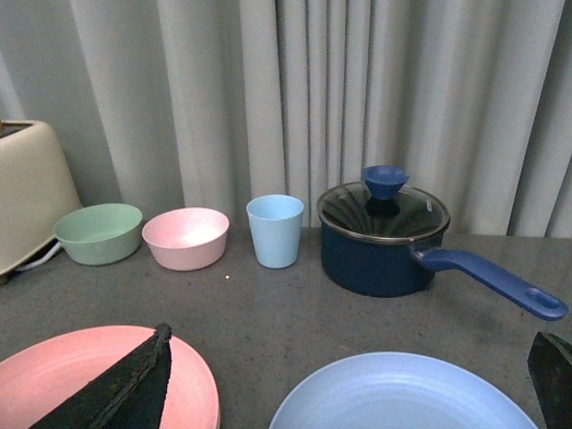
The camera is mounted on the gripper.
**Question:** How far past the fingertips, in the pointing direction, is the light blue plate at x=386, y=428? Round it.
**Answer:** 17cm.

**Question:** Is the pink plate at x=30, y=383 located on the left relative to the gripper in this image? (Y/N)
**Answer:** Y.

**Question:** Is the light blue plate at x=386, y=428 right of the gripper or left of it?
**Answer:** Right.

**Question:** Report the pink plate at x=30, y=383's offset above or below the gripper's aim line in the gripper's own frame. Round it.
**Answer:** 24cm down.

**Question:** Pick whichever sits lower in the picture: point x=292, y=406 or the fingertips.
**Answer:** Point x=292, y=406.

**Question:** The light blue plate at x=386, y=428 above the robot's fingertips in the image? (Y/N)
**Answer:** N.

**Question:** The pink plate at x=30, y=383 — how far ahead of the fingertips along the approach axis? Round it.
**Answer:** 21cm.

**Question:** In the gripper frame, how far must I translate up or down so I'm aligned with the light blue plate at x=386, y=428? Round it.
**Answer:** 26cm down.

